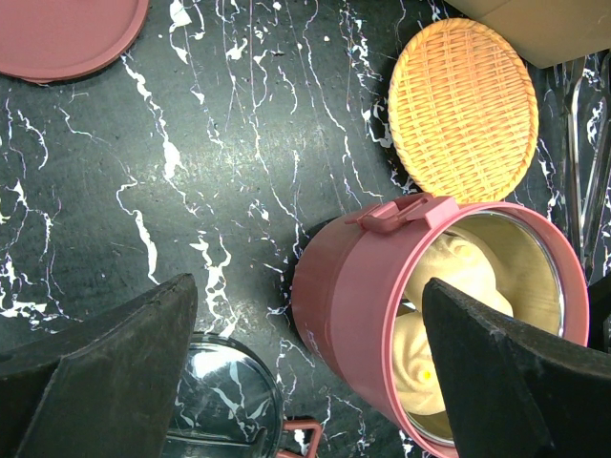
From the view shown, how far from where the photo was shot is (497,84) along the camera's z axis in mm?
409

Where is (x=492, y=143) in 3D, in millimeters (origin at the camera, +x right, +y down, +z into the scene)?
(188, -86, 410)

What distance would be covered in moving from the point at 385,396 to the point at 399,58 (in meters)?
0.281

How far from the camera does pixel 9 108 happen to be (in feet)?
0.910

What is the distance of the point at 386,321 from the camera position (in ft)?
0.662

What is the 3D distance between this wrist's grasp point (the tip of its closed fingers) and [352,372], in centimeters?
10.7

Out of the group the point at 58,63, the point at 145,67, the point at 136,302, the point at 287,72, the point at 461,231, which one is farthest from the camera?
the point at 287,72

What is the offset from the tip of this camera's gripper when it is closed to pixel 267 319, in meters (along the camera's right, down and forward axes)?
(-0.032, 0.056, 0.195)

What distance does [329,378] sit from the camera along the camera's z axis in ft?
1.202

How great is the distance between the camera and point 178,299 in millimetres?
129

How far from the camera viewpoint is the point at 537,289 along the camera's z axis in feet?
0.852

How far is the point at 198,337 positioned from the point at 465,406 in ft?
0.824

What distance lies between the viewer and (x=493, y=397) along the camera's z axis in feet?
0.295

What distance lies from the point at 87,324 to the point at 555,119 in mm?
513

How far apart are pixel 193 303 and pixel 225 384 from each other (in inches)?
8.32

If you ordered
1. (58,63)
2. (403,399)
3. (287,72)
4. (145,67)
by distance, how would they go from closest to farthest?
(403,399) < (58,63) < (145,67) < (287,72)

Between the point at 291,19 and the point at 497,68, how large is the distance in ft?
0.698

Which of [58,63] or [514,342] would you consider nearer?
[514,342]

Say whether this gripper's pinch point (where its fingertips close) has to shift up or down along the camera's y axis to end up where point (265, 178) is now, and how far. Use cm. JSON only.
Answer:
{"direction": "up", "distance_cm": 6.0}

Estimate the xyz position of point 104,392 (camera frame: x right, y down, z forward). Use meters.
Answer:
(-0.041, 0.034, 0.085)

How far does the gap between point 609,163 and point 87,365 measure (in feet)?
1.845

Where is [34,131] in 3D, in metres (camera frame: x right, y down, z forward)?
(-0.184, -0.067, 0.283)

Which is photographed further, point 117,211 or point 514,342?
point 117,211

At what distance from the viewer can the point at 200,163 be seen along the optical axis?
322 millimetres

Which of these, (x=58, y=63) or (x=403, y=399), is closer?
(x=403, y=399)

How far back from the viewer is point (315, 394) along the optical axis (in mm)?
361

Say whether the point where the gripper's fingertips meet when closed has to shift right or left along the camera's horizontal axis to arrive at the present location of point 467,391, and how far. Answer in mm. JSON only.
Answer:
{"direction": "right", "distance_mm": 41}
